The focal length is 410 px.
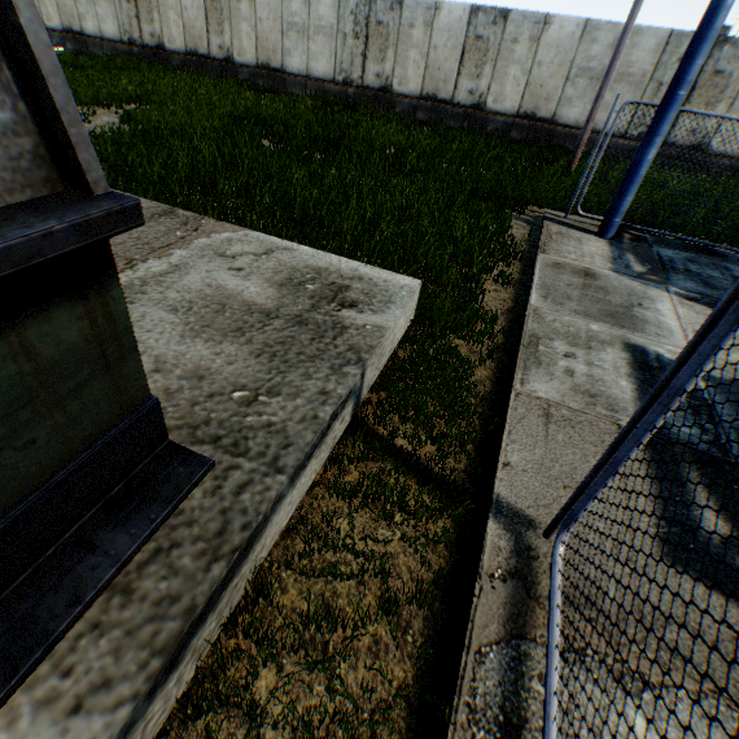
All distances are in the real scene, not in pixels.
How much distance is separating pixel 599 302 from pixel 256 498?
5539mm

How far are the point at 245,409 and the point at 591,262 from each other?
6.56 m

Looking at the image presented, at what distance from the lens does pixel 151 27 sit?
17.9 meters

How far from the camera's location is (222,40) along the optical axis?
56.2 feet

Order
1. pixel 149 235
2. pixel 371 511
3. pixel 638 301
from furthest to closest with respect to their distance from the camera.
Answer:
pixel 638 301 > pixel 149 235 > pixel 371 511

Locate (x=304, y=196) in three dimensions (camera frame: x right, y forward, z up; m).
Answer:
(-1.21, 7.50, 3.18)

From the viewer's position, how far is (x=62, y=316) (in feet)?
5.38

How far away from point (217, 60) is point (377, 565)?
22.1 metres

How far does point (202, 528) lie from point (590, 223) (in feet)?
30.6

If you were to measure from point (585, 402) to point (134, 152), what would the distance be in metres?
8.95

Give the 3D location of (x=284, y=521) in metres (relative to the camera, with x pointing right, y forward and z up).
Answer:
(-0.56, 2.74, -1.00)

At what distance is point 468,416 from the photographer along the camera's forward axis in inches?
153

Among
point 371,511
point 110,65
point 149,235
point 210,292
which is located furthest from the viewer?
point 110,65

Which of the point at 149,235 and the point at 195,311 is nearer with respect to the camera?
the point at 195,311

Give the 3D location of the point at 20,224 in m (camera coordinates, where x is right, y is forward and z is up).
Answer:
(-1.09, 1.25, 0.45)

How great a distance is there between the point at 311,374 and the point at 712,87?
17001 millimetres

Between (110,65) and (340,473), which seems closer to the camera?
(340,473)

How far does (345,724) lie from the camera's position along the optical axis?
6.97 feet

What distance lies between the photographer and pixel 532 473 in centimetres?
341

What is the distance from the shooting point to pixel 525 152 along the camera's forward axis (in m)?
13.5

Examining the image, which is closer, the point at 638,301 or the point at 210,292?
the point at 210,292

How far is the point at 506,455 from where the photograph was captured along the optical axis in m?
3.52

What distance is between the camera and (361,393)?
3.63m
